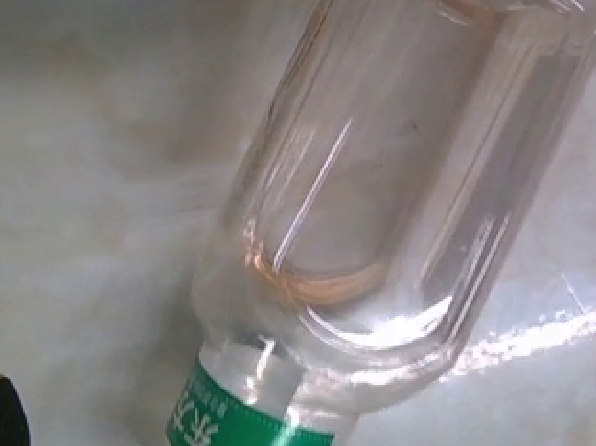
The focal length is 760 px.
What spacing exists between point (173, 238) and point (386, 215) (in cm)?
5.8

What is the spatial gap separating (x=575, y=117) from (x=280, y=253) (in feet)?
0.310

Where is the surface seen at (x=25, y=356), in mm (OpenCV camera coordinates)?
(-69, 34, 206)

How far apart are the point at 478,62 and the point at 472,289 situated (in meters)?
0.066

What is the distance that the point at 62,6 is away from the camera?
0.622ft

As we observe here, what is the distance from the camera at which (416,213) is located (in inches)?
8.37

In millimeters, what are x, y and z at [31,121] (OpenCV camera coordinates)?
(-66, -26, 194)

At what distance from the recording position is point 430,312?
0.714ft

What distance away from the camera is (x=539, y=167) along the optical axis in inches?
8.46

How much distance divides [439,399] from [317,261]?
0.057 meters

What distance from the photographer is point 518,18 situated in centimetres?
20.5

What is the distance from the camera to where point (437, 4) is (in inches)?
7.93

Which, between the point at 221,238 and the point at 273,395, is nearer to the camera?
the point at 273,395

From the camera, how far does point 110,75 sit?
0.194 meters

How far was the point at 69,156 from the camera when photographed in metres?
0.197

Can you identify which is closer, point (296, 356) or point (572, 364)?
point (296, 356)

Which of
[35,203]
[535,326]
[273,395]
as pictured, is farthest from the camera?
[535,326]
